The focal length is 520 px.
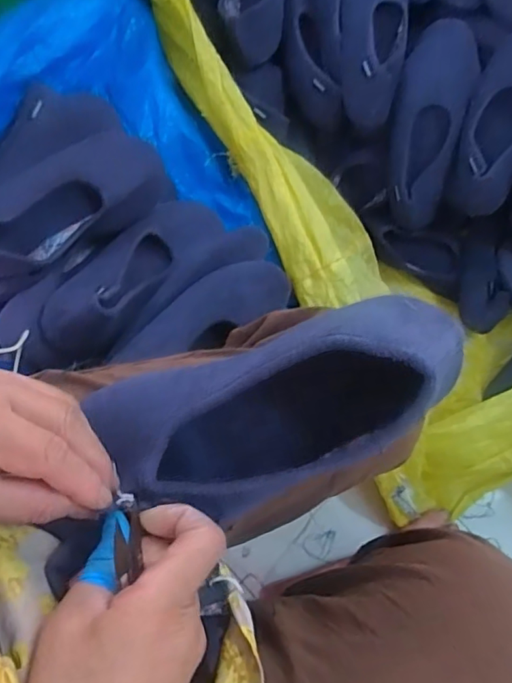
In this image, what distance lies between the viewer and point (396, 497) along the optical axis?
0.717m

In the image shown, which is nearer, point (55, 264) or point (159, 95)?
point (55, 264)

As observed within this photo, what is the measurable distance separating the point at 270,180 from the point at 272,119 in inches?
5.71

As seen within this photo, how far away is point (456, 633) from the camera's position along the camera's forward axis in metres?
0.311

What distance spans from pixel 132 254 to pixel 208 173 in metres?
0.216

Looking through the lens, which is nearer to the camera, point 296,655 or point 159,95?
point 296,655

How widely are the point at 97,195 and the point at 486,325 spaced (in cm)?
61.8

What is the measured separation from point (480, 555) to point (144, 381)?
0.243 meters

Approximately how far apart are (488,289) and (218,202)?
43.7cm

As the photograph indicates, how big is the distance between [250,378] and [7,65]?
0.619m

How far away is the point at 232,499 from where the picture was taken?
11.15 inches

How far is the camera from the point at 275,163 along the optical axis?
0.671m

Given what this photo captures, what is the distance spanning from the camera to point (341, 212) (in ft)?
2.663

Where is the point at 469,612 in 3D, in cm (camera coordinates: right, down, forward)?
(12.6, 16.0, 31.7)

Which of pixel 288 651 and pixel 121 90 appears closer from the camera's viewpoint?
pixel 288 651

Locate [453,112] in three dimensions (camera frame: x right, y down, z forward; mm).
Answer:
(287, -336, 777)

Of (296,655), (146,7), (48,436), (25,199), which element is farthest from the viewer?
(146,7)

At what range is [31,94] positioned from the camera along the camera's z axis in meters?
0.611

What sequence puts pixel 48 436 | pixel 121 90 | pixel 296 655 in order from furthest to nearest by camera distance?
pixel 121 90
pixel 296 655
pixel 48 436

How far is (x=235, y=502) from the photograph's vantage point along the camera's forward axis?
0.288m

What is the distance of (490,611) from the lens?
0.318 metres

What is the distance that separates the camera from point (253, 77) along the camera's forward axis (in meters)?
0.814

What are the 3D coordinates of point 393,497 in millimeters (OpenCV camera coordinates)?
(184, 210, 716)
